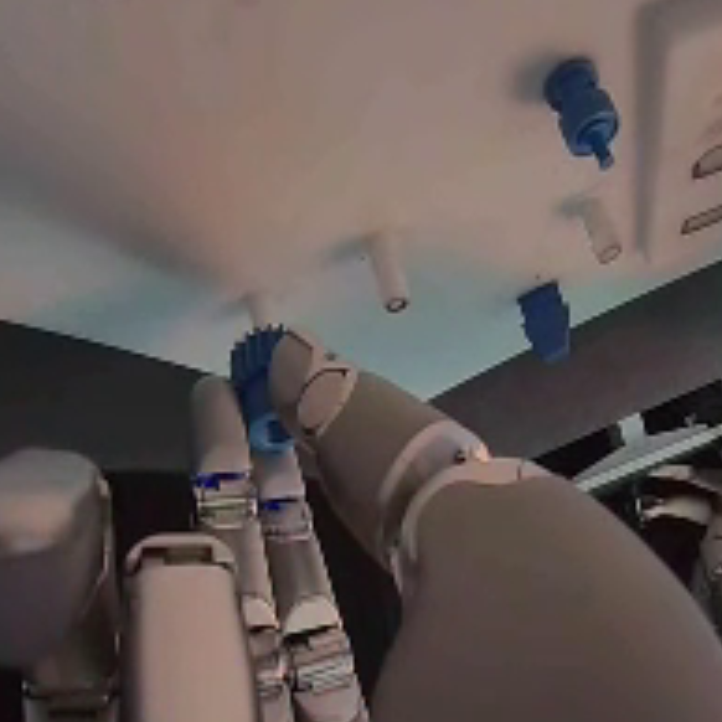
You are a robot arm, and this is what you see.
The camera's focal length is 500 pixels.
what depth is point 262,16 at Roughly 8.7cm from the viewpoint.
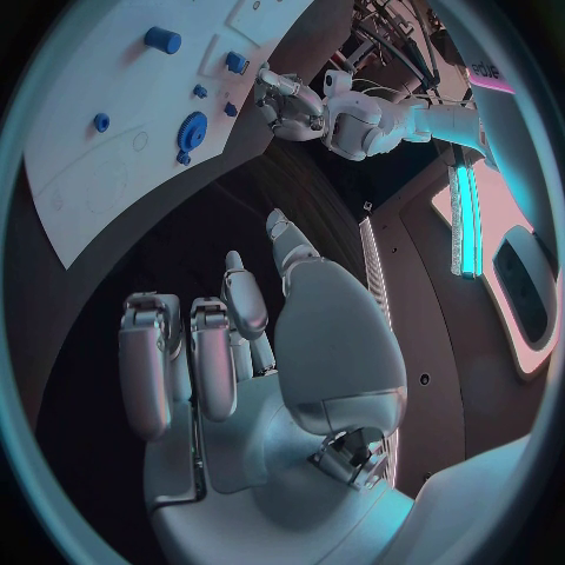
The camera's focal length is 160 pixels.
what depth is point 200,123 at Roughly 19.8cm from the viewpoint.
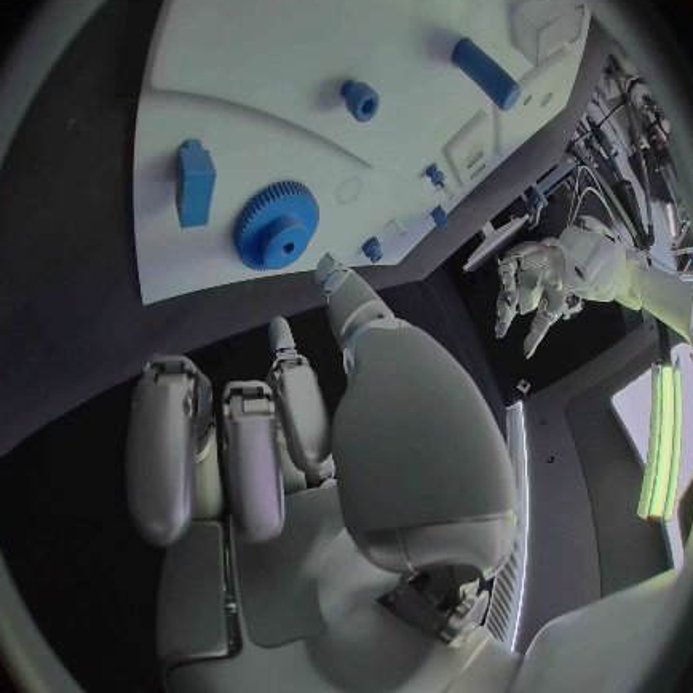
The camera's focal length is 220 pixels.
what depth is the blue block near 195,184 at Roughly 5.9cm from the viewpoint.
